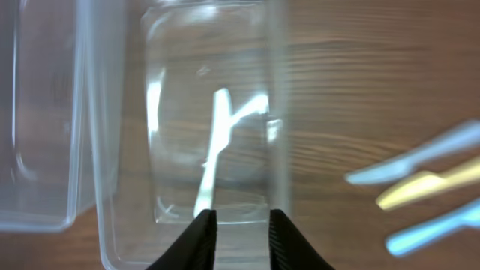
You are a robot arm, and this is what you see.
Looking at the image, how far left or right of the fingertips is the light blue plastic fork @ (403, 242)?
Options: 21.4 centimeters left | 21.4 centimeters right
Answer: 21.4 centimeters right
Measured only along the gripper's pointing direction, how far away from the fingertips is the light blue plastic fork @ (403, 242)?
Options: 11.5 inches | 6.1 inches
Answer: 6.1 inches
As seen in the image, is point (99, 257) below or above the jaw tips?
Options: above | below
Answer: below
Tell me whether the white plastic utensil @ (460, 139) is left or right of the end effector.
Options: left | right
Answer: right
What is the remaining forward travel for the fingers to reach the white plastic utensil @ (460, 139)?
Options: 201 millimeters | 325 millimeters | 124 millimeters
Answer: 201 millimeters
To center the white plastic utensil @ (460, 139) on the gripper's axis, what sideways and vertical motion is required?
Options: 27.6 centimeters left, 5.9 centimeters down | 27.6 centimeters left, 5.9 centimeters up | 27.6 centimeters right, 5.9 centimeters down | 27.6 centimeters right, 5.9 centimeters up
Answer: 27.6 centimeters right, 5.9 centimeters down
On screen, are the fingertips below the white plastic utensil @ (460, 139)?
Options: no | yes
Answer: yes
